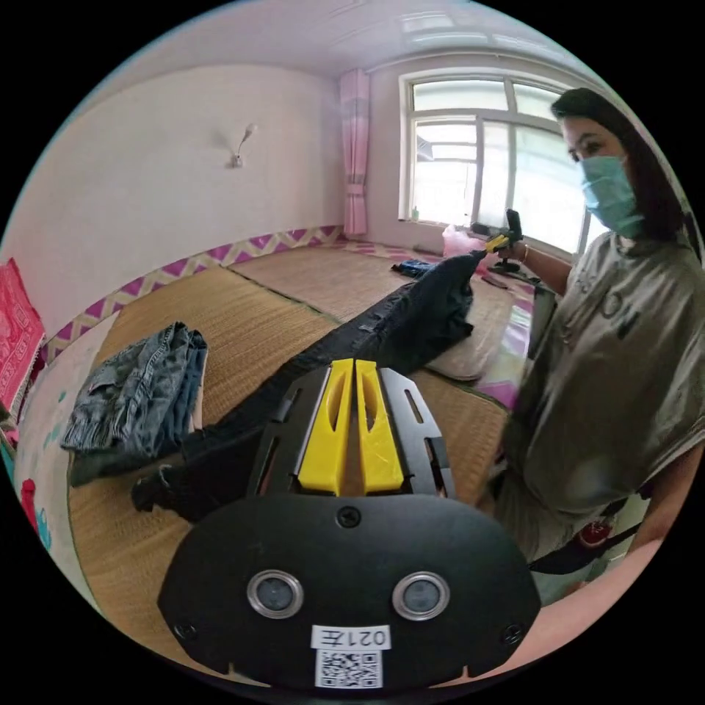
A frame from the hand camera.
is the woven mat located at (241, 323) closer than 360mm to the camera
no
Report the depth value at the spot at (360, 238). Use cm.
Around 284.7cm.
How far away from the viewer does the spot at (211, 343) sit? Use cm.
Roughly 65.2cm from the viewpoint.
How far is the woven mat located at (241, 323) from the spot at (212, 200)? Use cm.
About 201.4cm apart.
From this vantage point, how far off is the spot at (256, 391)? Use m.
That's 0.478m.
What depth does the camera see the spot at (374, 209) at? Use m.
That's 2.435m.
